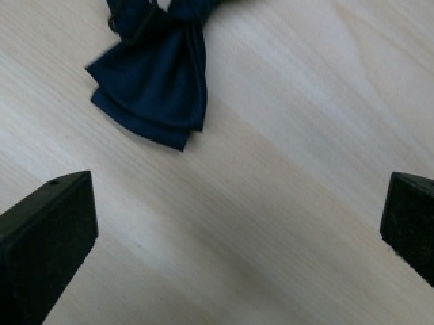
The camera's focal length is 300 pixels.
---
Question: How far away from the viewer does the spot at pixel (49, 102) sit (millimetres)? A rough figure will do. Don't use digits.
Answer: one hundred thirty-four millimetres

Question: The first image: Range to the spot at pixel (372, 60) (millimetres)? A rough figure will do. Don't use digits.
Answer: one hundred forty-two millimetres

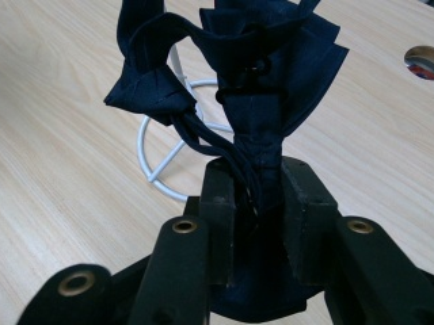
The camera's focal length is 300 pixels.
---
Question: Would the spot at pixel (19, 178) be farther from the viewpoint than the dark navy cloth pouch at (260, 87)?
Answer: yes

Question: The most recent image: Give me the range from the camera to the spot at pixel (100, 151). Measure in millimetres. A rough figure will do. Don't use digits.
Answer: three hundred millimetres

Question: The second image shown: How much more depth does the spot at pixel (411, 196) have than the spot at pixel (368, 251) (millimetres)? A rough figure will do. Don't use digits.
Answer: one hundred ninety-four millimetres

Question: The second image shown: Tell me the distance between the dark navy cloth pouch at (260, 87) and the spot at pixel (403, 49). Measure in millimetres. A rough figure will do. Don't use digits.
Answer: three hundred nineteen millimetres

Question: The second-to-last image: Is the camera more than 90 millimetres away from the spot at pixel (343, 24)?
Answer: yes

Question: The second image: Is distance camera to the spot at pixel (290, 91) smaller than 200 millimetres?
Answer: yes

